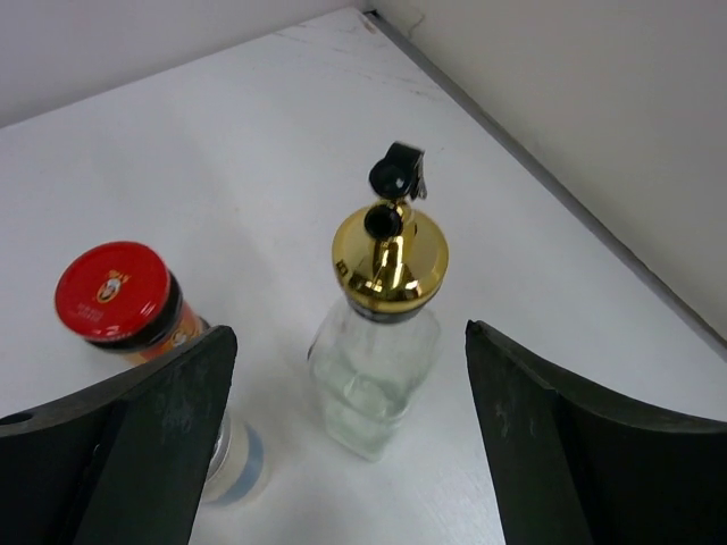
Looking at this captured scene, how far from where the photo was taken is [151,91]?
21.35 inches

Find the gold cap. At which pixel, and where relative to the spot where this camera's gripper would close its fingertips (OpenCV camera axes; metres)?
[389, 256], offset (0.012, -0.025, -0.025)

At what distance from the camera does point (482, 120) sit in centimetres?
52.6

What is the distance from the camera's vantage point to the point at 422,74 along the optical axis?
0.562 meters

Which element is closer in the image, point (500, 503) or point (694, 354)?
point (500, 503)

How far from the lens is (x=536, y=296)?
1.358 feet

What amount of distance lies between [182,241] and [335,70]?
294 mm

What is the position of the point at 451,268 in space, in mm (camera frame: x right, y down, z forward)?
(81, -7, 427)

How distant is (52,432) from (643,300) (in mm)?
464

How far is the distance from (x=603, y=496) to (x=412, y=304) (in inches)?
2.98

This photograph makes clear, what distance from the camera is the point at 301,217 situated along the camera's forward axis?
1.486 feet

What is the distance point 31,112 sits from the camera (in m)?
0.534

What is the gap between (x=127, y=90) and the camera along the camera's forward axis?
54.3cm

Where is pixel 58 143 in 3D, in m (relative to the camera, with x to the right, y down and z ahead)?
(-0.345, -0.149, 0.499)

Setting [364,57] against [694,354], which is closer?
[694,354]

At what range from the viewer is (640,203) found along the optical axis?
1.375 feet

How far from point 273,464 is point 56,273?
277mm

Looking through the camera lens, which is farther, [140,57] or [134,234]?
[140,57]
